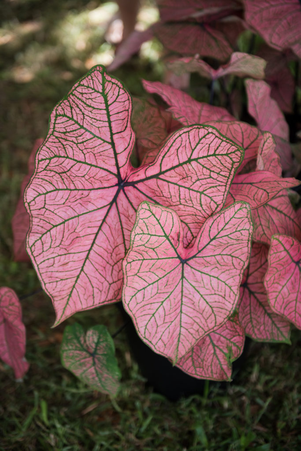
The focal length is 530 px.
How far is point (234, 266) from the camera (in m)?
0.626
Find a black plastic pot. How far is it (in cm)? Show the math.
Location: (165, 370)
Edge pixels: (131, 350), (220, 385)
Apparent span = √((220 − 131)² + (385 − 350)²) = 96 px
True span ≈ 15.7 cm
Distance = focal length × true span / apparent span = 530 × 15.7 / 96 = 86.7 cm
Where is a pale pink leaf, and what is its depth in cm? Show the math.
Location: (112, 190)
Edge pixels: (39, 279), (195, 126)
Apparent span = √((195 − 39)² + (279 − 126)²) = 219 px
True span ≈ 25.8 cm
Distance = focal length × true span / apparent span = 530 × 25.8 / 219 = 62.4 cm
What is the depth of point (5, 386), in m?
0.938
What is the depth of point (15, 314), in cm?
75.0
